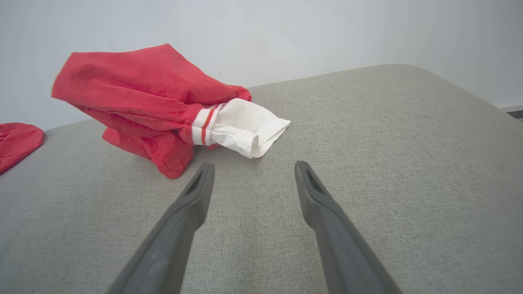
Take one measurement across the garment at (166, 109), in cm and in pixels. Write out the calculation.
True span ≈ 12.7 cm
Endpoints: (139, 155), (194, 65)
Span in pixels = √((194 − 139)² + (155 − 65)²) = 105 px
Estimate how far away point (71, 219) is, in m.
0.235
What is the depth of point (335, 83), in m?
0.384
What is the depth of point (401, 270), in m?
0.148
